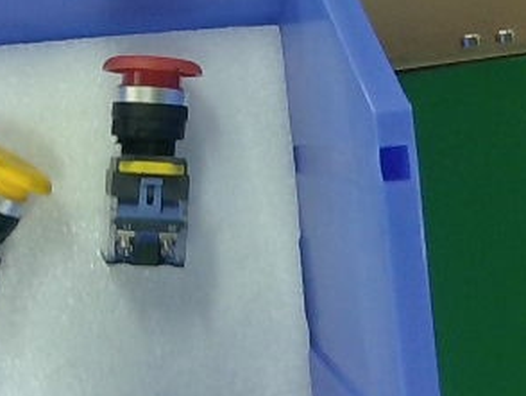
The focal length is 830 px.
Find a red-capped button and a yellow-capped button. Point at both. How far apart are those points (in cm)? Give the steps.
Red-capped button: pixel (144, 70), depth ≈ 30.6 cm
Yellow-capped button: pixel (4, 172), depth ≈ 30.3 cm
Offset in the image plane ≈ 6.3 cm
Depth offset = 30.6 − 30.3 = 0.3 cm
Distance = √(offset in the image plane² + depth offset²) = √(6.3² + 0.3²) = 6.3 cm
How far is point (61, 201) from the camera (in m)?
0.330
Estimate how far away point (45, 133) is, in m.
0.332
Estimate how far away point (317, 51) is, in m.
0.287
